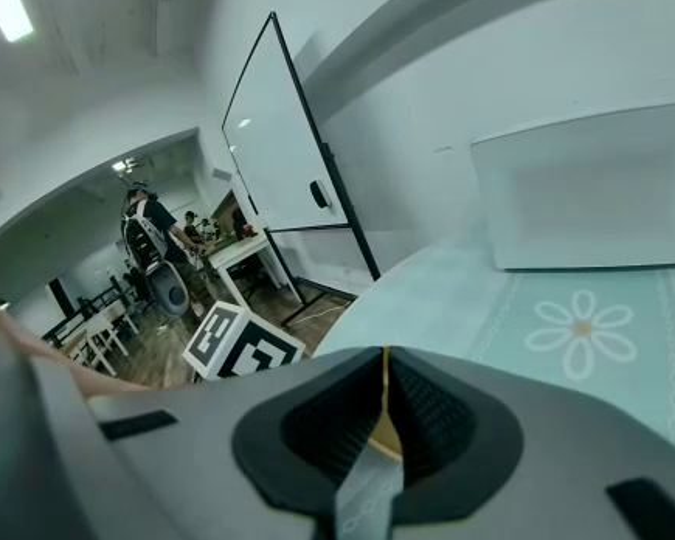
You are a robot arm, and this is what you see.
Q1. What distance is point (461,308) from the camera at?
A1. about 36.9 cm

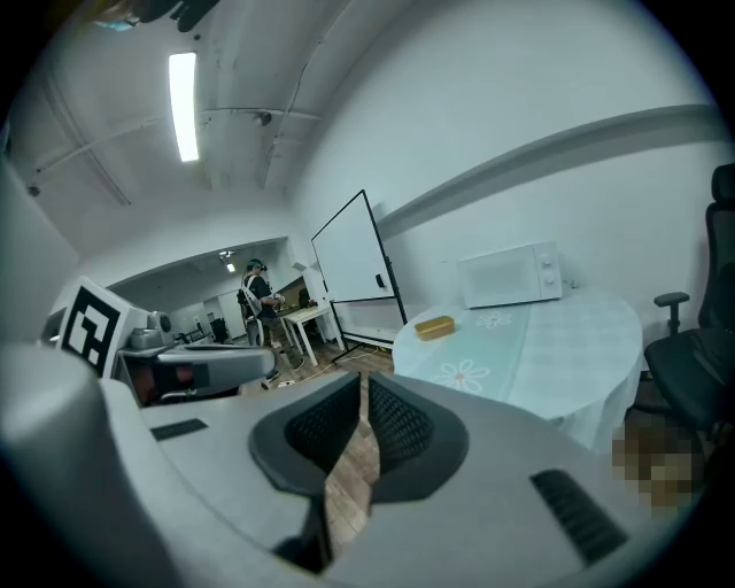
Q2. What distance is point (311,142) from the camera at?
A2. about 180.8 cm

